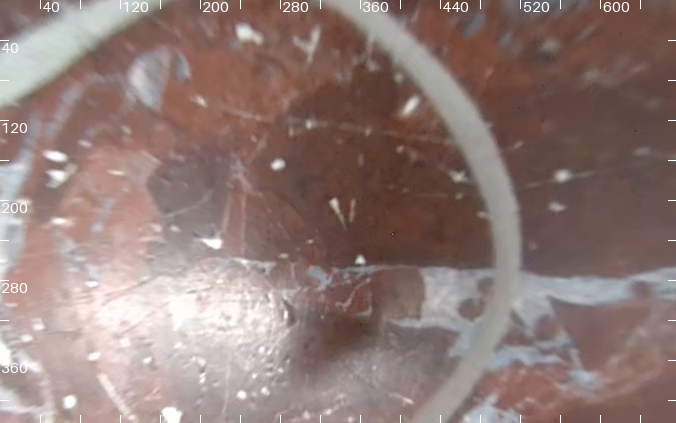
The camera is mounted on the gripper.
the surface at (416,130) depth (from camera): 3.9 in
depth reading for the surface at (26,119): 3.8 in
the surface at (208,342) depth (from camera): 4.4 in
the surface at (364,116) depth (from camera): 3.8 in
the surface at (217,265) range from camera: 4.2 in
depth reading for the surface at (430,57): 3.7 in
